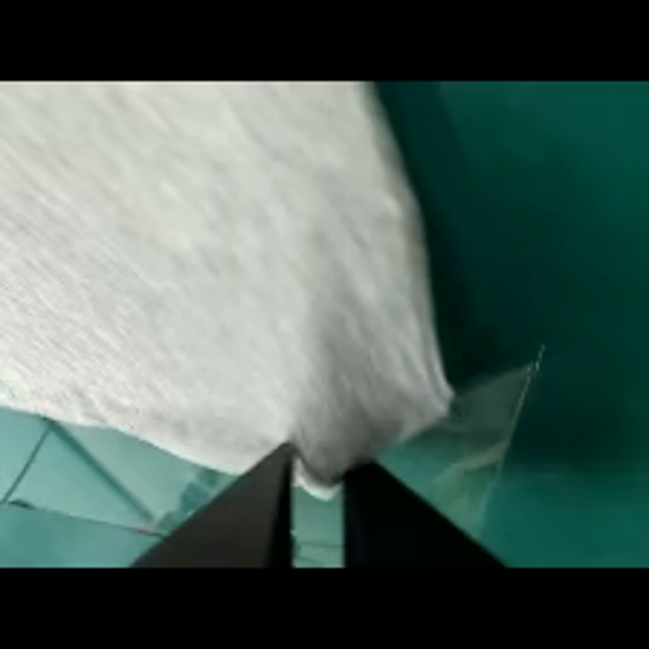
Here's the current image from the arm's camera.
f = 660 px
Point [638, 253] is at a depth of 10.7 centimeters.
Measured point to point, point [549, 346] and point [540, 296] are 1.3 centimeters apart.
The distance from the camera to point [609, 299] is 11.5 centimeters.
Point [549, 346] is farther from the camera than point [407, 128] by 2.4 centimeters.
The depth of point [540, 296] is 12.0 centimeters.
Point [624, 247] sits 10.7 centimeters from the camera.
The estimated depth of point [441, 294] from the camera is 12.7 centimeters.
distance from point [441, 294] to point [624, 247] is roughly 3.2 centimeters
